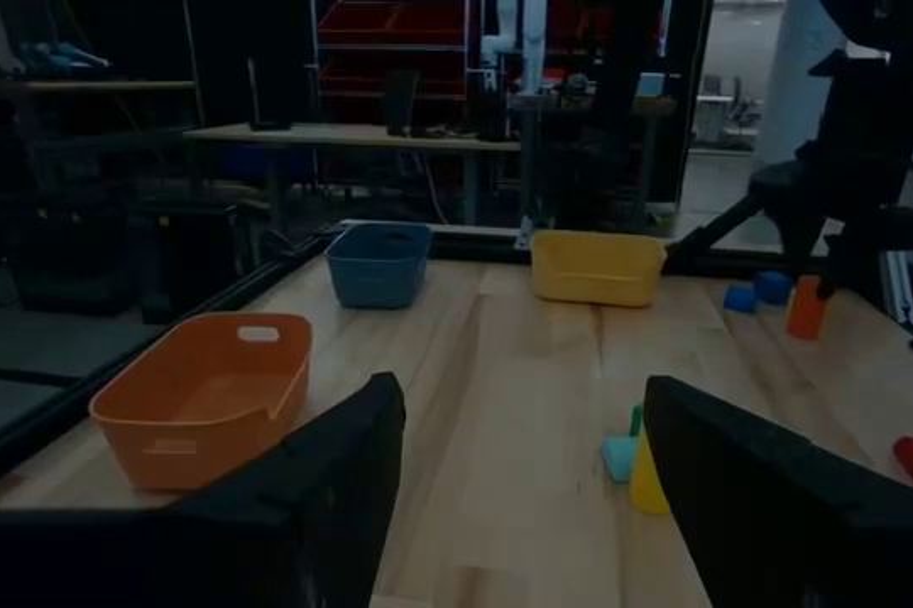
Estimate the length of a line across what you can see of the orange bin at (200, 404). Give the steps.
Actual span: about 15.7 cm
Edge pixels: (114, 450), (312, 334)
Apparent span = sqrt((312 - 114)^2 + (450 - 334)^2) = 229 px
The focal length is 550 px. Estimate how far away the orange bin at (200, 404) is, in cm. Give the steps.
Distance from the camera = focal length * actual span / apparent span = 550 * 15.7 / 229 = 37.7 cm
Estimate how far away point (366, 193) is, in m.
3.816
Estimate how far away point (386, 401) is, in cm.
9.1
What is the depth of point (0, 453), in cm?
35.4
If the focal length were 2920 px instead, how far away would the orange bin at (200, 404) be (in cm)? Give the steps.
Distance from the camera = focal length * actual span / apparent span = 2920 * 15.7 / 229 = 200.2 cm
